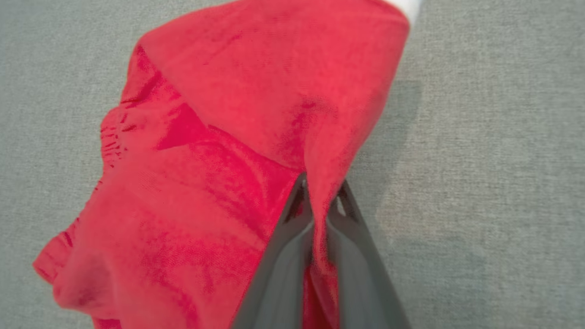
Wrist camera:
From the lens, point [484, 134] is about 12.9 cm away.
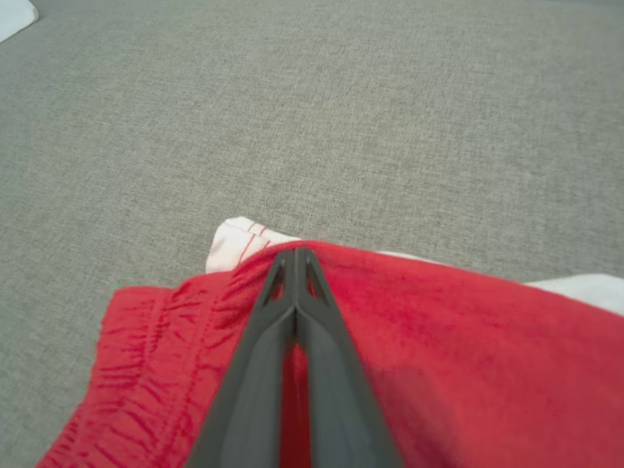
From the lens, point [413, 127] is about 13.8 cm away.
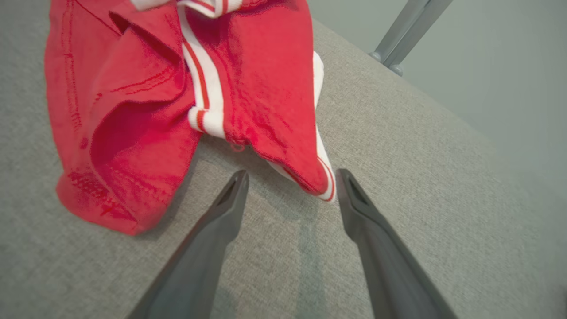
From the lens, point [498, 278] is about 15.1 cm away.
